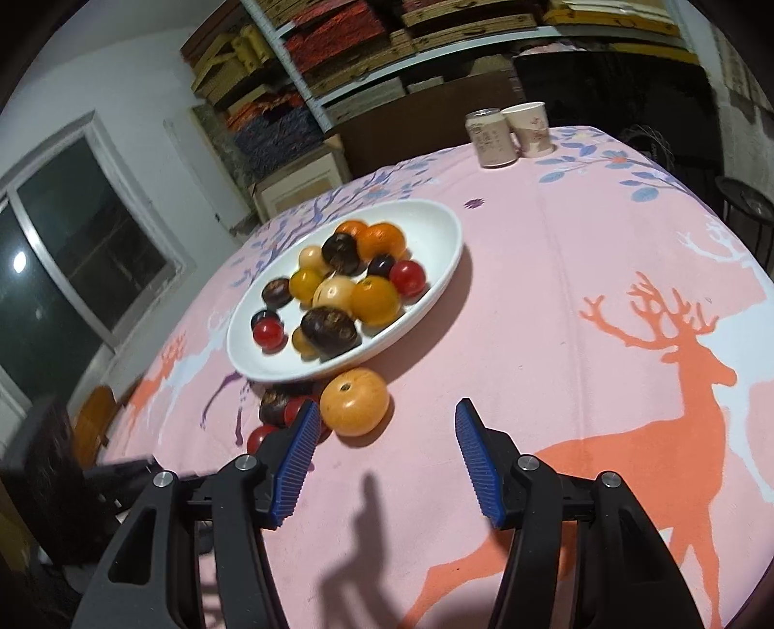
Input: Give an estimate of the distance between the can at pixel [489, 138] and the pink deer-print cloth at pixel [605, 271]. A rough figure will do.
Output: 30 cm.
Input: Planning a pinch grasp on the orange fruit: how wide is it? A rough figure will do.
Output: 4 cm.
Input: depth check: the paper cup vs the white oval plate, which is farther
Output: The paper cup.
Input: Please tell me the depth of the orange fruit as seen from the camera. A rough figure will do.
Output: 17 cm.
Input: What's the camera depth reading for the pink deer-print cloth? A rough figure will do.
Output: 17 cm.
